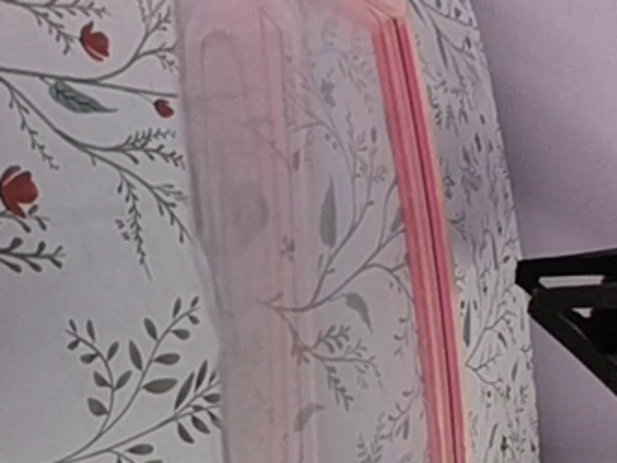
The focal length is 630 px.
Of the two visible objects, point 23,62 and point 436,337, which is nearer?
point 23,62

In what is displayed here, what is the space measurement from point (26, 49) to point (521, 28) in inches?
23.16

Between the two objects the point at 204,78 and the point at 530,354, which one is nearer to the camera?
the point at 204,78

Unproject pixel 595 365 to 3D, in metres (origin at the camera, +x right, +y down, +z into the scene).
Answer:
(0.144, 0.064, 0.289)

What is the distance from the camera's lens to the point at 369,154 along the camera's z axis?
0.312m

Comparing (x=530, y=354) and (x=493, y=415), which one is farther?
(x=530, y=354)

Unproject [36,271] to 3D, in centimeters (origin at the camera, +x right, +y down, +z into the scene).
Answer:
(-6.5, 0.9, 14.1)

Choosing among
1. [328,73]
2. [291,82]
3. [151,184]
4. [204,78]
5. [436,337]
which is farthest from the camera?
[436,337]

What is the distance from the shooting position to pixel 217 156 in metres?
0.209

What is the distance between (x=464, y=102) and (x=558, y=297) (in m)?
0.238

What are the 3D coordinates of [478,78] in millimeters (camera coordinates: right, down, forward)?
(158, -142, 560)

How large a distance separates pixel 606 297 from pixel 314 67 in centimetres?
17.6

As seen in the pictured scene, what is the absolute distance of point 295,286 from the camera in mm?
237

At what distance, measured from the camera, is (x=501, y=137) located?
0.644 m

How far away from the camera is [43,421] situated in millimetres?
135

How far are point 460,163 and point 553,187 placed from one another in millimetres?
224

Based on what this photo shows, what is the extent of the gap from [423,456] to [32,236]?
255mm

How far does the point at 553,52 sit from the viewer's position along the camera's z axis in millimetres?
613

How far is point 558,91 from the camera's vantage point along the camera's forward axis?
0.614 m

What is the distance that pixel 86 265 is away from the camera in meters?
0.155

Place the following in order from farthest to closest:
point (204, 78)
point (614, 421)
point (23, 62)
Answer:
1. point (614, 421)
2. point (204, 78)
3. point (23, 62)

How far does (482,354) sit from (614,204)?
10.55 inches

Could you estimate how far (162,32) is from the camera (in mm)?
193
